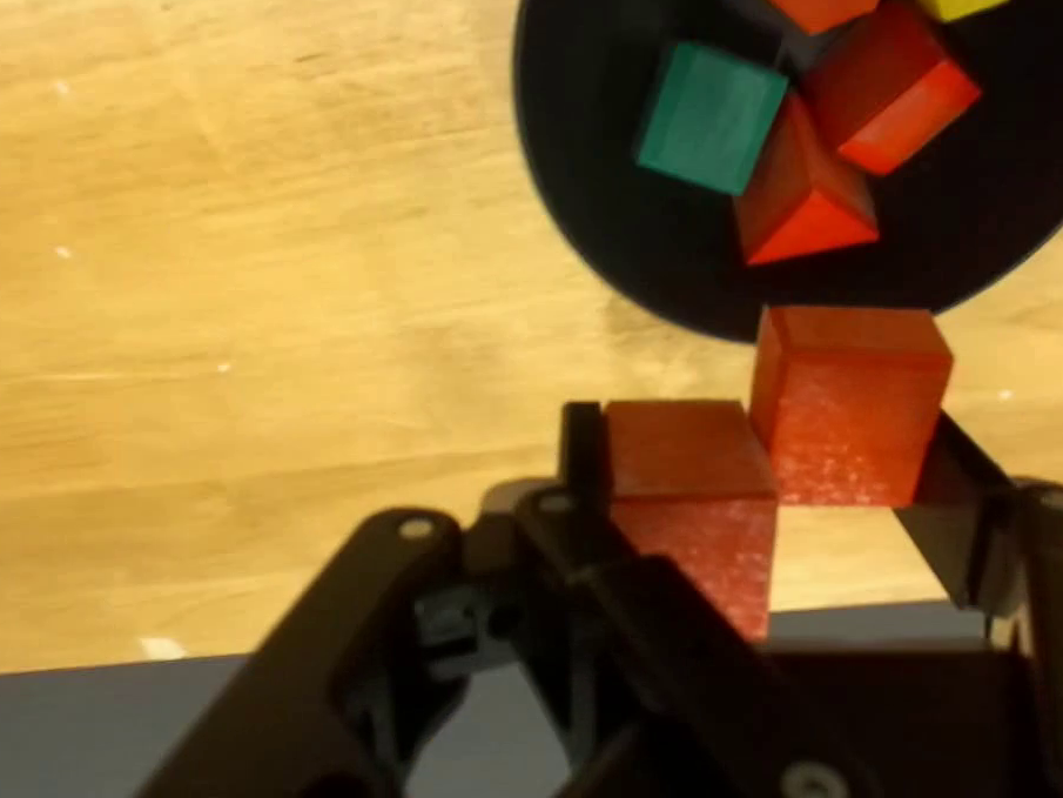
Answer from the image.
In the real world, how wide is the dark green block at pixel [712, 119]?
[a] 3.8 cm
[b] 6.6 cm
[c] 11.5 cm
a
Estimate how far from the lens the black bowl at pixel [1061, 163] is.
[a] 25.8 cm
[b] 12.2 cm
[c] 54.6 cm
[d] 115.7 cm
a
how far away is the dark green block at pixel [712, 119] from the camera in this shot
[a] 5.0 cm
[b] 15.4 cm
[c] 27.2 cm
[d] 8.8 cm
c
